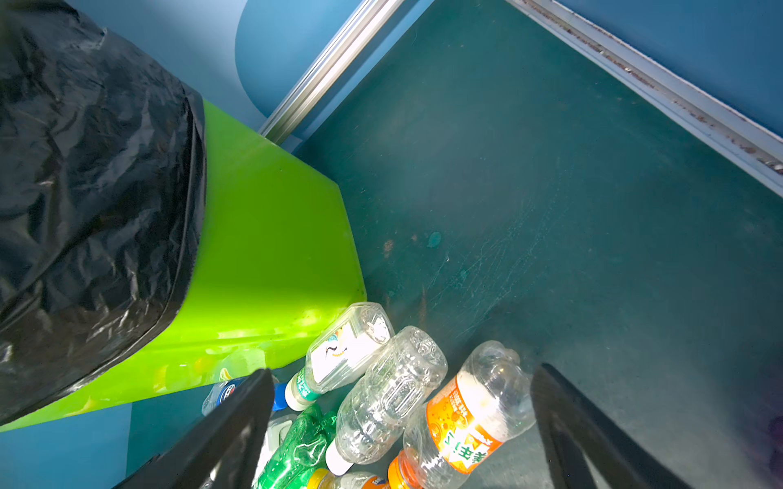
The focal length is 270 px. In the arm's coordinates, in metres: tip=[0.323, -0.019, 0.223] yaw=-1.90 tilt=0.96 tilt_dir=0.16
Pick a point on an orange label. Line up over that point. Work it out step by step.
Orange label: at (466, 443)
Going straight down, the gripper lands at: (502, 349)
Offset right in the image ≈ -0.032 m
Offset up in the image ≈ -0.064 m
Image right, in the arm's axes = (cos(yaw), sin(yaw)) = (cos(-1.90), sin(-1.90)) = (-0.323, -0.946)
Image up, in the arm's axes = (-sin(yaw), cos(yaw)) = (0.946, -0.323)
Move = offset right × image right + offset up × image up = -0.032 × (-0.323, -0.946) + (-0.064) × (0.946, -0.323) = (-0.050, 0.051) m
Goal = tip + move = (0.323, -0.019) + (-0.050, 0.051) = (0.273, 0.032) m
Distance to move = √((-0.050)² + 0.051²) = 0.071 m
Lined up before the move (within 0.02 m)? 0.071 ≥ 0.02, so no
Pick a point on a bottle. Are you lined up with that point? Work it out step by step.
Bottle: at (406, 374)
Going straight down, the gripper lands at: (502, 349)
Offset right in the image ≈ -0.084 m
Offset up in the image ≈ -0.021 m
Image right, in the arm's axes = (cos(yaw), sin(yaw)) = (cos(-1.90), sin(-1.90)) = (-0.323, -0.946)
Image up, in the arm's axes = (-sin(yaw), cos(yaw)) = (0.946, -0.323)
Move = offset right × image right + offset up × image up = -0.084 × (-0.323, -0.946) + (-0.021) × (0.946, -0.323) = (0.007, 0.086) m
Goal = tip + move = (0.323, -0.019) + (0.007, 0.086) = (0.330, 0.067) m
Distance to move = √(0.007² + 0.086²) = 0.086 m
Lined up (within 0.02 m)? 0.086 ≥ 0.02, so no
